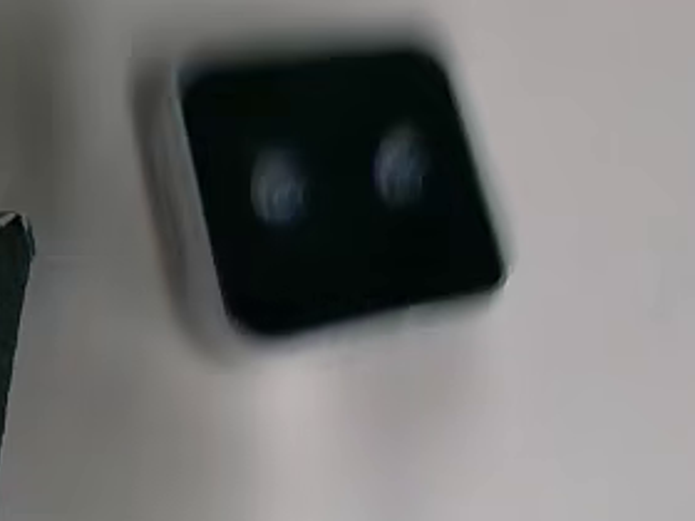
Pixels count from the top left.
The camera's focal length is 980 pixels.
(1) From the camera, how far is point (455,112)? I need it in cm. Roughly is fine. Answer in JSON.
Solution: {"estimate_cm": 16}
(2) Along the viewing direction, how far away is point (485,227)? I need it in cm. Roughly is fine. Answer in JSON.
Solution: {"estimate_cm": 16}
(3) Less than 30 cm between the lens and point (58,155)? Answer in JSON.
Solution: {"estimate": true}
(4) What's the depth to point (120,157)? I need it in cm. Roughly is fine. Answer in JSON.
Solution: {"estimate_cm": 15}
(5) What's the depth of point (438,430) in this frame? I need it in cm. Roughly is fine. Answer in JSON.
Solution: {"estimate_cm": 15}
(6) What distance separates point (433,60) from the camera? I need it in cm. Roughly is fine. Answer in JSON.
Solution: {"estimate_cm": 16}
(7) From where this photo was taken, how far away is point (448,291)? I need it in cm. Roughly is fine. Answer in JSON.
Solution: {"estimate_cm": 15}
